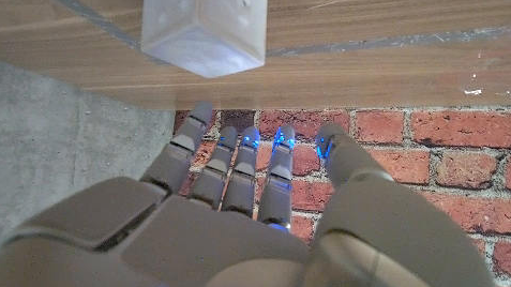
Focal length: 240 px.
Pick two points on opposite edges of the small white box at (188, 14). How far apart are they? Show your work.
True size: about 7.0 cm
Endpoints: (143, 12), (266, 18)
Size in pixels = sqrt((266 - 143)^2 + (18 - 12)^2) = 123 px
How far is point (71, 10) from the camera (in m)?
0.20
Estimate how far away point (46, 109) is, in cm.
37.7
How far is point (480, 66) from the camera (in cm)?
26.3
